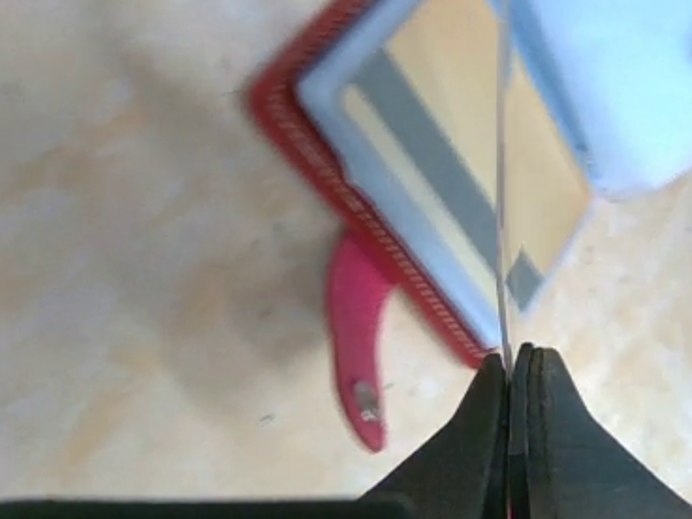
Operator: Which object has the greater depth, the spot at (x=615, y=305) or the spot at (x=440, y=354)? Use a full sentence.
Robot: Ranking the spot at (x=615, y=305) and the spot at (x=440, y=354) by depth, the farther comes out as the spot at (x=615, y=305).
Operator: Which object has the greater depth, the spot at (x=570, y=503) or the spot at (x=53, y=403)? Use a full sentence.
Robot: Ranking the spot at (x=570, y=503) and the spot at (x=53, y=403) by depth, the farther comes out as the spot at (x=53, y=403).
Operator: how far away is the spot at (x=440, y=354) from the spot at (x=53, y=403)
(in millimeters) Roughly is fine. Use a full sentence.
Robot: A string stretched from the spot at (x=53, y=403) to the spot at (x=440, y=354) would measure 101mm.
Operator: Is it more than 360mm from the camera to the spot at (x=140, y=412)?
Robot: nope
Operator: Quick one: depth of the spot at (x=140, y=110)? (in millimeters) Roughly is fine. Use a full sentence.
Robot: The depth of the spot at (x=140, y=110) is 177mm.
